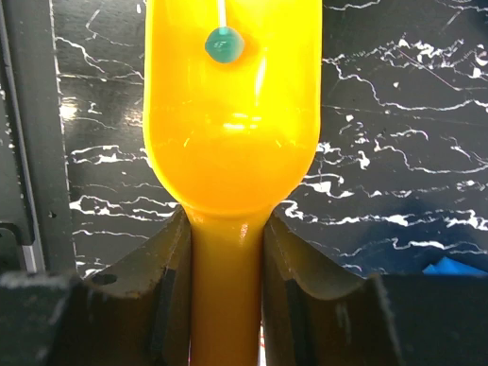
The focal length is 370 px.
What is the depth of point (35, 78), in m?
0.300
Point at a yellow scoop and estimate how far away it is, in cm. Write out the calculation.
Position in the image: (232, 129)
Endpoints: (147, 151), (313, 154)
Size in the image = √((313 - 147)² + (154 - 151)²) = 166 px
Actual size ≈ 5.3 cm
Depth = focal length × actual size / size in the image = 370 × 5.3 / 166 = 11.8 cm
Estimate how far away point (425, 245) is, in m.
0.447
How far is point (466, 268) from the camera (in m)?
0.464
